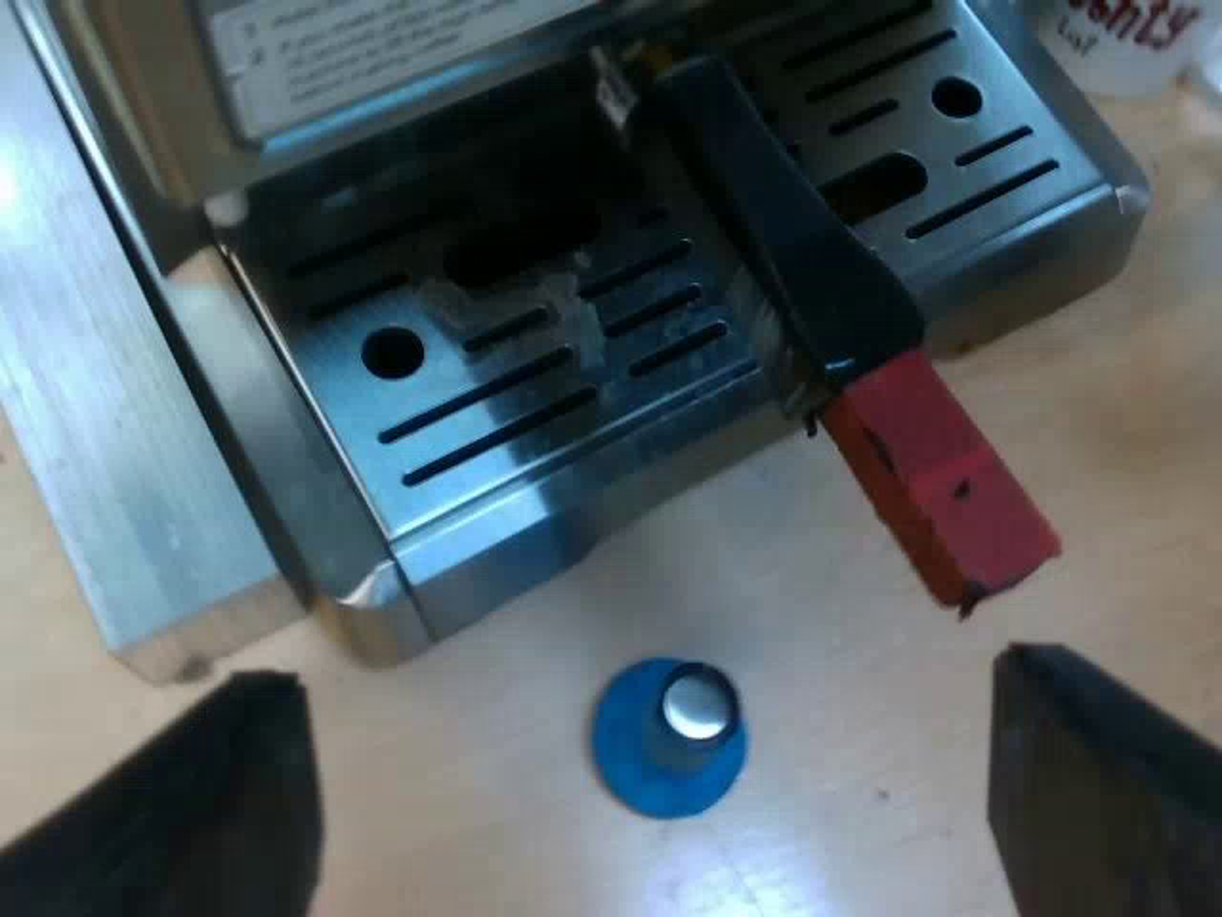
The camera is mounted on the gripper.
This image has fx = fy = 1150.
I'd like to know the width of the blue tamper at (671, 736). Give it in centimeters.
Answer: 5.1 centimetres.
i need the depth for the blue tamper at (671, 736)
Give it in centimeters.
Answer: 31.6 centimetres.
How far would I have to move to get from the pale metal block at (115, 497) to the blue tamper at (671, 736) in a straight line? Give it in centimeters.
Answer: 17.6 centimetres.
Give me the range from the camera to the slotted drip tray at (497, 402). Give it in centimeters.
Answer: 35.8 centimetres.
